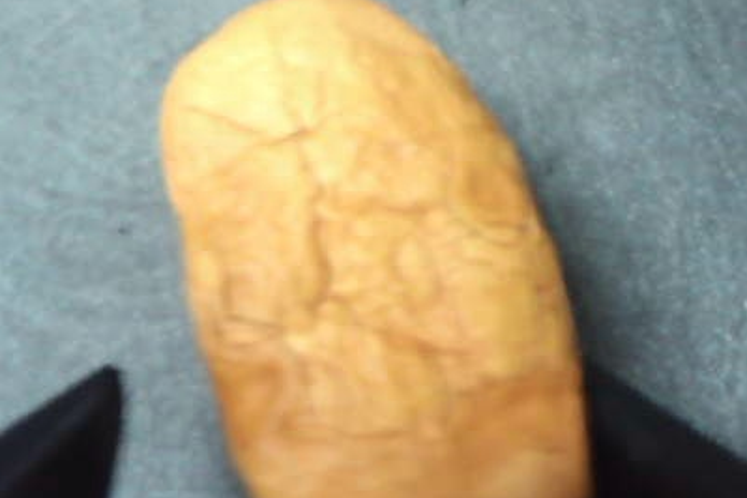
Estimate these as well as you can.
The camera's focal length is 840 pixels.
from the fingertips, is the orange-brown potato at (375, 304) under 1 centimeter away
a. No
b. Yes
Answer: a
